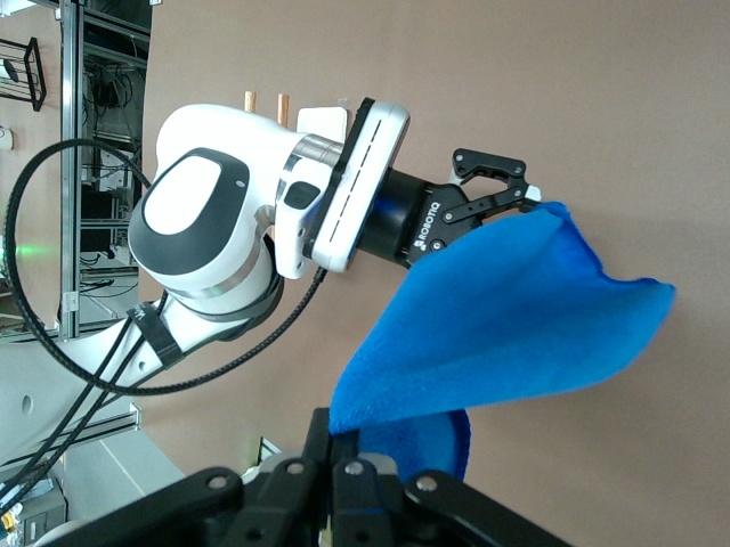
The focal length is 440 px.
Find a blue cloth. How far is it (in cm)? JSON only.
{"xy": [513, 313], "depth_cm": 18.5}
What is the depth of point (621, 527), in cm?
48.3
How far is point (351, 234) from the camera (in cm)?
33.4
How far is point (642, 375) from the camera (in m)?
0.460
